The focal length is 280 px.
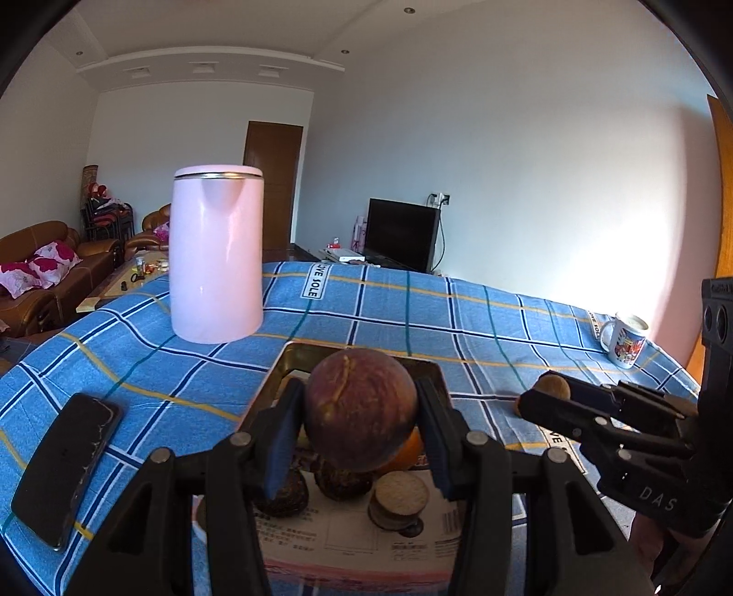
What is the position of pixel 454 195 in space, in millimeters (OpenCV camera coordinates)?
(624, -773, 1634)

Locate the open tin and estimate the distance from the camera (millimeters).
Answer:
(293,353), 266 millimeters

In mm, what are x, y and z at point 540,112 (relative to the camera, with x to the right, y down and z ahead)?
(979, -1080, 966)

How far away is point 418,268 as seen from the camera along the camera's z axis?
5.797 feet

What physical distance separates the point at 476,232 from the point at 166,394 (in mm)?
1690

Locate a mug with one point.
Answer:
[626, 339]

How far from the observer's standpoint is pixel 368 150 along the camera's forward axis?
2.411 m

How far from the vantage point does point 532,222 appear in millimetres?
1204

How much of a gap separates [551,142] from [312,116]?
12.390 feet

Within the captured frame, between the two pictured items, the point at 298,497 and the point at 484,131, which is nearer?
the point at 298,497

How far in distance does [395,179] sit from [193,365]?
224.6 cm

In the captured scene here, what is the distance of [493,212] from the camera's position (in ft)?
4.618

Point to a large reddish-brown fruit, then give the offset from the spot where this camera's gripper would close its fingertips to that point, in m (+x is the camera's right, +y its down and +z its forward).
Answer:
(361, 411), offset (0.001, -0.003, -0.042)

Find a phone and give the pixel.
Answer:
(64, 463)

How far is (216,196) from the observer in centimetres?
25.6

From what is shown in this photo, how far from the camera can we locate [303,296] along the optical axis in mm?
447

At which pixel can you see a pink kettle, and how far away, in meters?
(216, 255), 0.287 meters

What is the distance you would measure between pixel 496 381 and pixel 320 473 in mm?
257

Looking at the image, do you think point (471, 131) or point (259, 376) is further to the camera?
point (471, 131)

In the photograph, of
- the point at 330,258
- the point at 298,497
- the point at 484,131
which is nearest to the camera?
the point at 298,497

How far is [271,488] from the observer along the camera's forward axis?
0.215 ft

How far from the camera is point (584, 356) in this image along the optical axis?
1.334ft
